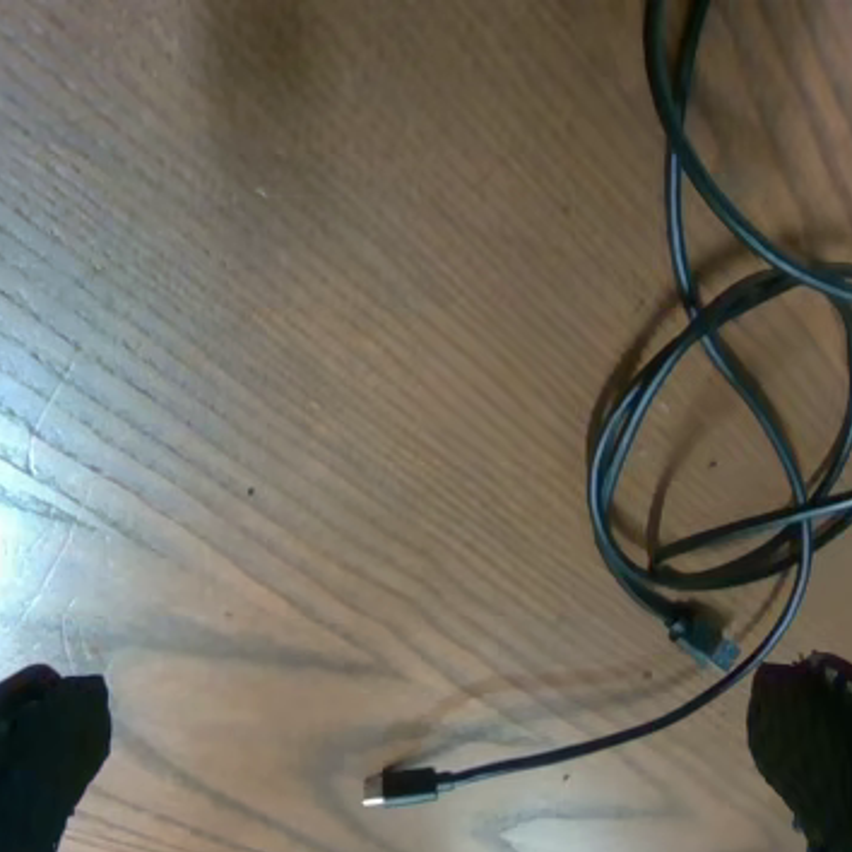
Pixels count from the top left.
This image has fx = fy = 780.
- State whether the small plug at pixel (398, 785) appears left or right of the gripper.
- left
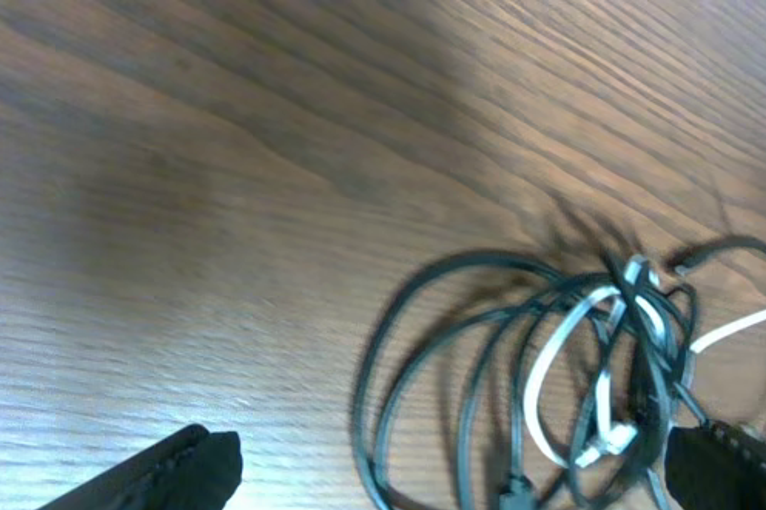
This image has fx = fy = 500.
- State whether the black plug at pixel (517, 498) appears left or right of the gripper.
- right
